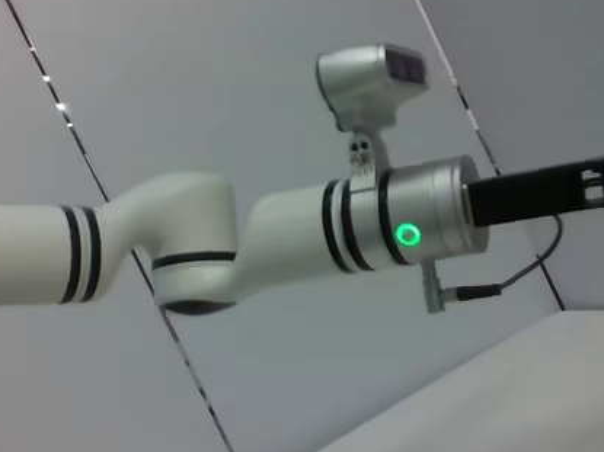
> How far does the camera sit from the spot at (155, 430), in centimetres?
88 centimetres
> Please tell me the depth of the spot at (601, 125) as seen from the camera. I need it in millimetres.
786 millimetres
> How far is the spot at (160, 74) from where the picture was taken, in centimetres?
89 centimetres
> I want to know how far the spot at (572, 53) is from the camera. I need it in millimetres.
773 millimetres
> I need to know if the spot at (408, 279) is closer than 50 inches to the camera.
yes
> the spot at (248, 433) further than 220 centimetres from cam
no
